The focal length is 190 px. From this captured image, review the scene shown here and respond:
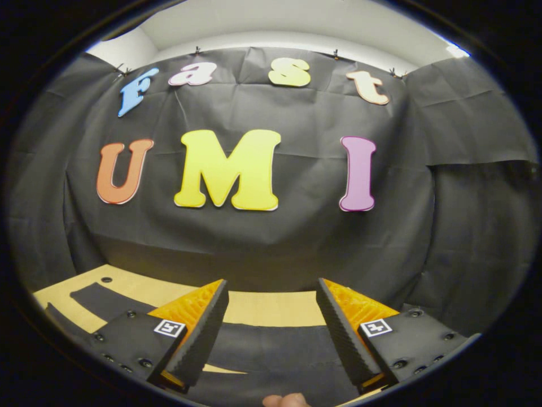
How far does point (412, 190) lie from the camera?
62.9 cm

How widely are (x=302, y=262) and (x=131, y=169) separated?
0.773 meters

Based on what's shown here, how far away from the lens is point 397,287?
0.599 meters

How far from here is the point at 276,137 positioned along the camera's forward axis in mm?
598

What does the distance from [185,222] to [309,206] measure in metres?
0.426

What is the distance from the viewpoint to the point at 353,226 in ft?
2.051

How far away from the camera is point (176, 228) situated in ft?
1.856

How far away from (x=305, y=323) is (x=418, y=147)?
3.133 feet

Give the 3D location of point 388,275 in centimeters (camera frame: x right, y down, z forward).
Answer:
(52.2, 36.0, 62.3)

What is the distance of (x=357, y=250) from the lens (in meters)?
0.642

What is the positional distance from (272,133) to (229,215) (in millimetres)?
355

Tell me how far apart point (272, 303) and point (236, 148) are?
627 mm

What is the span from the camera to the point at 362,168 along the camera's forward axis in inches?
24.17

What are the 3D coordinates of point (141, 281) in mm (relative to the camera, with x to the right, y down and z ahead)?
(-550, 366, 553)

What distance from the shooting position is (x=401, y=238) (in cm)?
63.6

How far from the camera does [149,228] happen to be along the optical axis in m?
0.562

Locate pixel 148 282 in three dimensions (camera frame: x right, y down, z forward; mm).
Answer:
(-514, 372, 562)

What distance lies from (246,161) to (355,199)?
41.6cm
